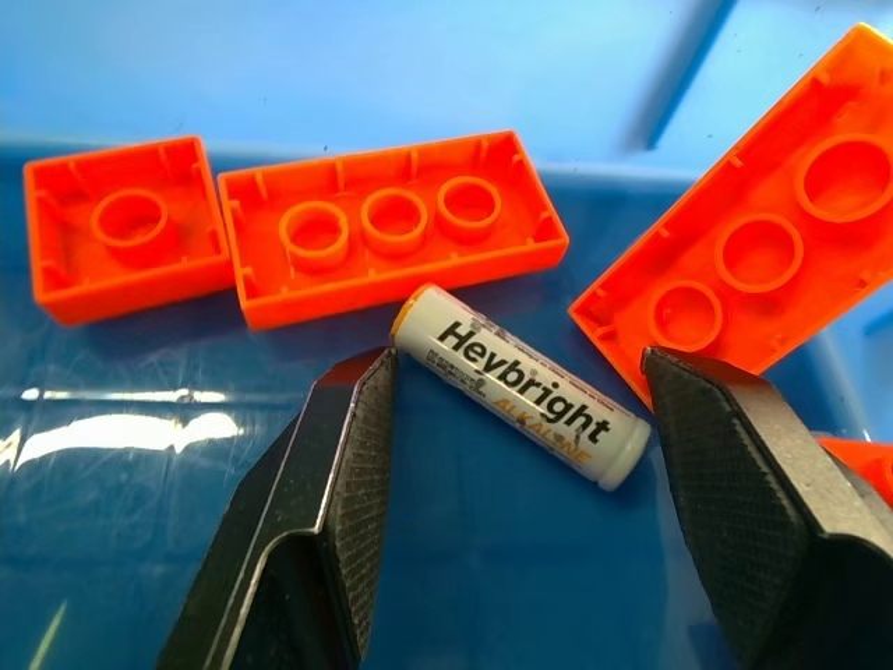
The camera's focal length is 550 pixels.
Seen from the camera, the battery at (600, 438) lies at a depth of 0.097 m.
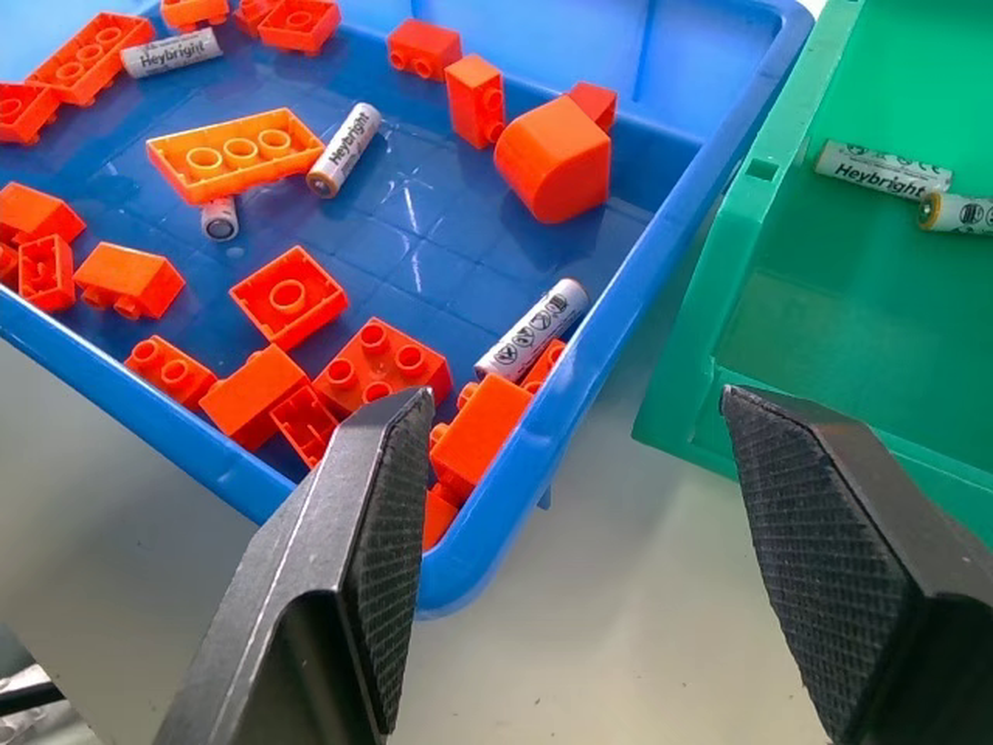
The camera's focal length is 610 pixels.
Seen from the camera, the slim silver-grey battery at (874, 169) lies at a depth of 0.239 m.
